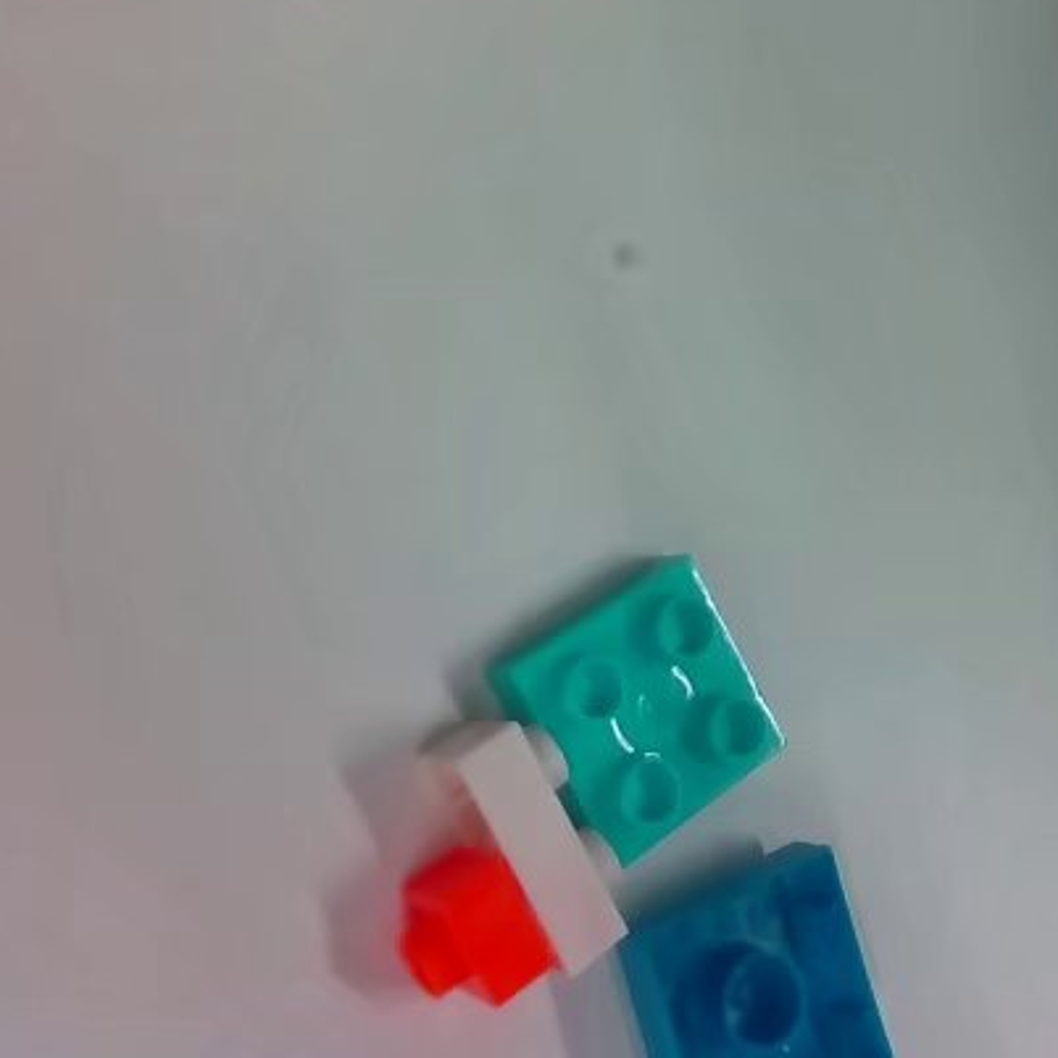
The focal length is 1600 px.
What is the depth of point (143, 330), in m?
0.196
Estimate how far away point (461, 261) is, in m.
0.218
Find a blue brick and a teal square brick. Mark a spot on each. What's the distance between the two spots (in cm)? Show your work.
Blue brick: pixel (761, 993), depth ≈ 21.7 cm
Teal square brick: pixel (643, 706), depth ≈ 21.2 cm
Difference across the image ≈ 4.2 cm
Depth difference = 21.7 - 21.2 = 0.5 cm
Straight-line distance = √(difference across the image² + depth difference²) = √(4.2² + 0.5²) = 4.2 cm
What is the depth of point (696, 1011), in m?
0.212
